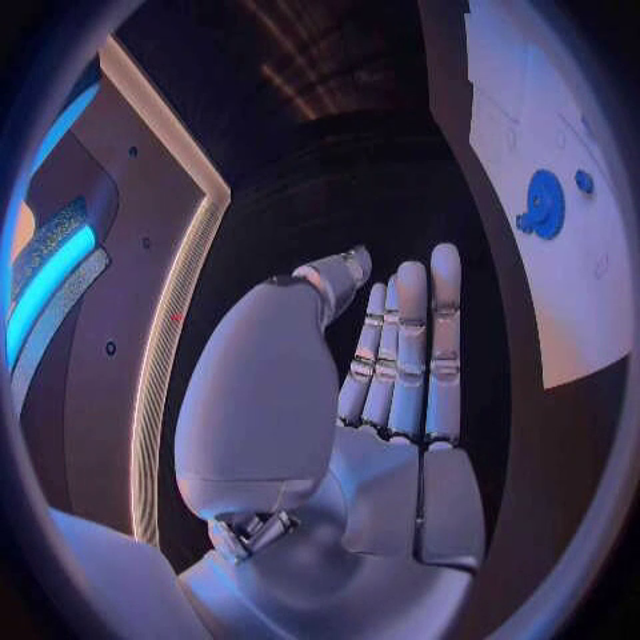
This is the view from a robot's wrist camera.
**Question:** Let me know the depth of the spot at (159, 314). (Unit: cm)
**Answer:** Around 109.4 cm.

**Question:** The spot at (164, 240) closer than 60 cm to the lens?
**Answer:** No.

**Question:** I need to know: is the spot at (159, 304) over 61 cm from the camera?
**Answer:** Yes.

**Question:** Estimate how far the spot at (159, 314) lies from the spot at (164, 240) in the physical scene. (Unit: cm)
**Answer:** Around 48.9 cm.

